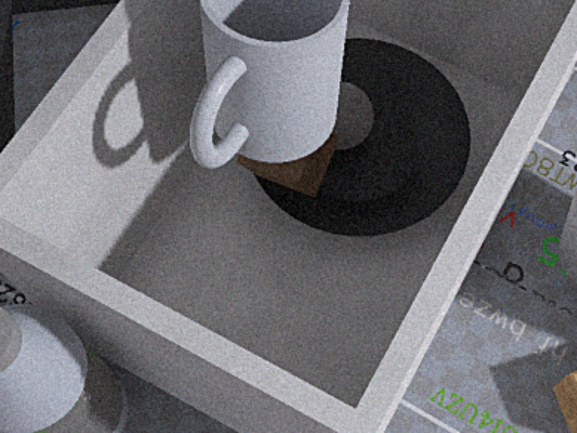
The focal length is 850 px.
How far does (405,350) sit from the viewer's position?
340mm

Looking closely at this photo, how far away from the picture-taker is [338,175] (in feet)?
1.824

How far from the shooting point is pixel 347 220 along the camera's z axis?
0.531m

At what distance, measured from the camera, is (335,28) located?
14.89 inches

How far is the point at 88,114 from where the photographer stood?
0.412 meters

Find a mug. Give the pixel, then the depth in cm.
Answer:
(269, 76), 38.5 cm

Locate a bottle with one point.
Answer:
[31,380]

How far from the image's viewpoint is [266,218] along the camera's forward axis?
0.549 metres

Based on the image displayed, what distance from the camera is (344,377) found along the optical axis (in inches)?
19.88

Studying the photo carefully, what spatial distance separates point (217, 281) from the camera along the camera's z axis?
53.3 cm

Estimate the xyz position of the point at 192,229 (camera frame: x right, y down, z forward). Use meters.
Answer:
(-0.061, 0.008, 0.548)
